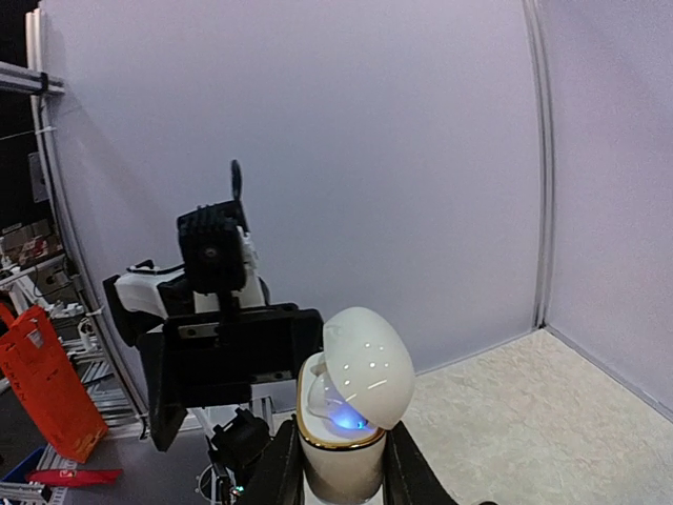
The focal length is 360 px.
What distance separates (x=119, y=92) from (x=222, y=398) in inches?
21.97

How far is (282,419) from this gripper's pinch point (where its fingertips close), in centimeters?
66.7

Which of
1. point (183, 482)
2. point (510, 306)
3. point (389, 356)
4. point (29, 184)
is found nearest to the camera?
point (389, 356)

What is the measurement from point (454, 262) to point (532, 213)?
245 mm

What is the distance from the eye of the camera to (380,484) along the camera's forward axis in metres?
0.087

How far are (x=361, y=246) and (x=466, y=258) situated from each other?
0.250 m

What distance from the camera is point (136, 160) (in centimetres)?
54.9

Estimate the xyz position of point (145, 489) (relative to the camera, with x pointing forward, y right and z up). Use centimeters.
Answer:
(50.1, -35.9, -44.5)

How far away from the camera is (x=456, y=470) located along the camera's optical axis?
1.635 feet

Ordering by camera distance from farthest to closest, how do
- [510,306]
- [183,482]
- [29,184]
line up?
1. [510,306]
2. [29,184]
3. [183,482]

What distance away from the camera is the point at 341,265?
2.281 feet

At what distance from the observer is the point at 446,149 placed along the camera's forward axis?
677 millimetres

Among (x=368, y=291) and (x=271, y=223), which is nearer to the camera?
(x=271, y=223)

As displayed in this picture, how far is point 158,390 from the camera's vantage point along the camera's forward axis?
0.177m

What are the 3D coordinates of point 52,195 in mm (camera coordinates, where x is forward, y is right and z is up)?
(500, -517, 101)

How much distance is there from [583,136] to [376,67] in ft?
1.510

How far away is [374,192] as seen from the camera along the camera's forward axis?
0.668m

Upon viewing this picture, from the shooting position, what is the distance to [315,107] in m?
0.597

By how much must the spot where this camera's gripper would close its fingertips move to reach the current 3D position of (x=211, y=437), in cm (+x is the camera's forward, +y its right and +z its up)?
(38.0, -19.3, -23.0)

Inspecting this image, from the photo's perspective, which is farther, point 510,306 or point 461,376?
point 510,306

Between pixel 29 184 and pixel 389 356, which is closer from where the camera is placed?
pixel 389 356

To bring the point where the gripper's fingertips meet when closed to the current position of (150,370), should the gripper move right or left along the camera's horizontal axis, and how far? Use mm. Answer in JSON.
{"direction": "left", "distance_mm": 115}

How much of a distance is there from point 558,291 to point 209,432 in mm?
838

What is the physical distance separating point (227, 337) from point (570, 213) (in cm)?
78.9

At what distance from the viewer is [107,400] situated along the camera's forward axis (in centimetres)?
75.9

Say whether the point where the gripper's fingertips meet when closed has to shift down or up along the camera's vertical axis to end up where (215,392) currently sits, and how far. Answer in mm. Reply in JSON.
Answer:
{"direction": "down", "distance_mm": 49}

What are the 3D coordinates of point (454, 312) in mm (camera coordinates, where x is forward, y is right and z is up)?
(796, 271, -143)
